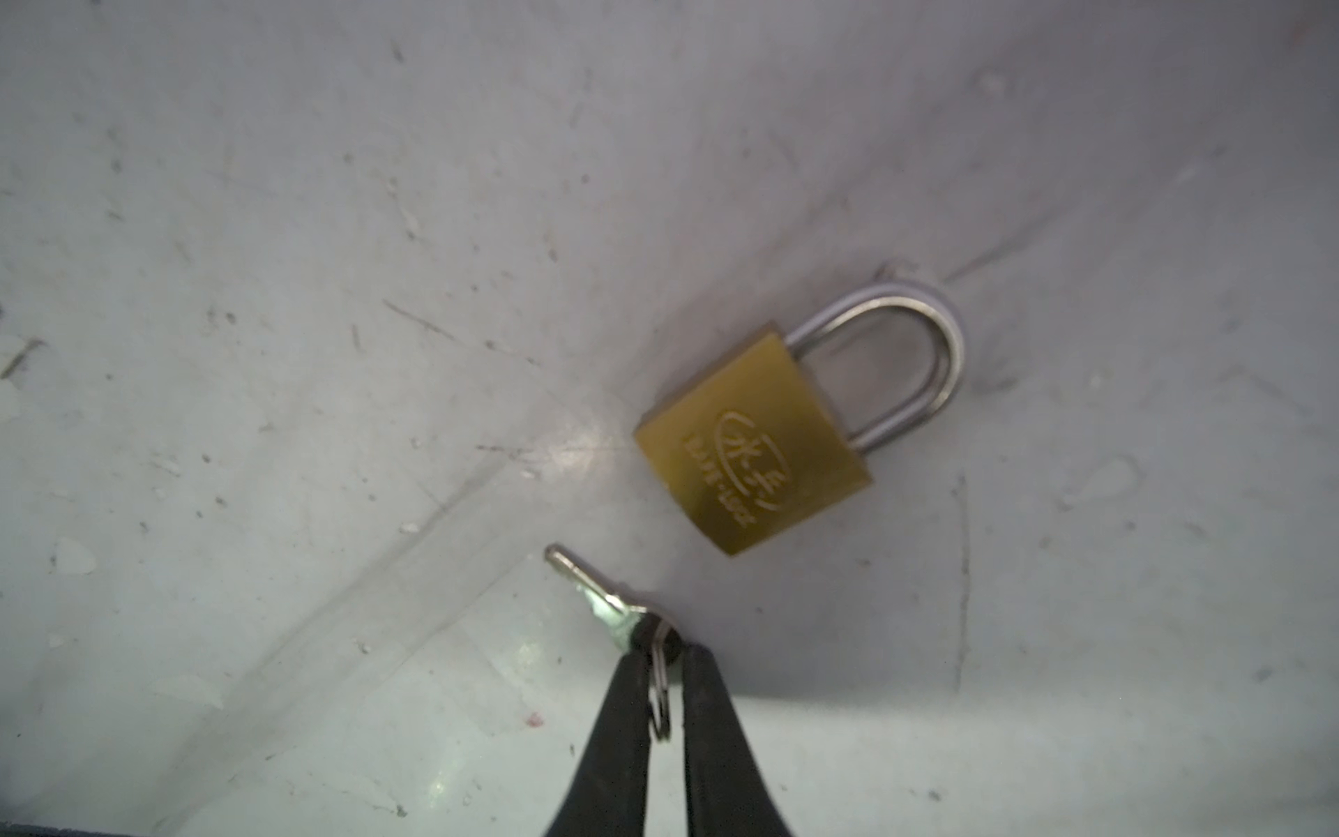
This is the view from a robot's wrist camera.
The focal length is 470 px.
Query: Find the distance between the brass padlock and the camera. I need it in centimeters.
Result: 6.3
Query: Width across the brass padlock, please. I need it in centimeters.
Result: 2.4
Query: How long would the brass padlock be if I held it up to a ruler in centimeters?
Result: 4.3
